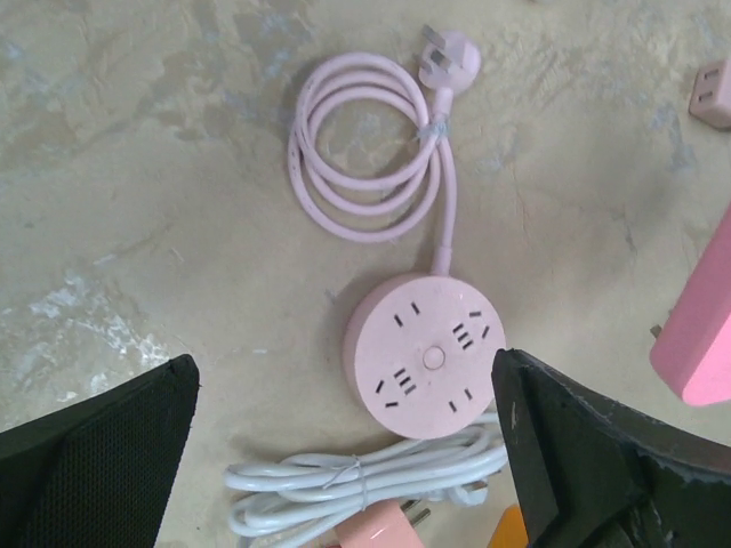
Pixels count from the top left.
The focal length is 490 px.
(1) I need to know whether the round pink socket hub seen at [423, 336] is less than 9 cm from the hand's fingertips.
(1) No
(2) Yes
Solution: 1
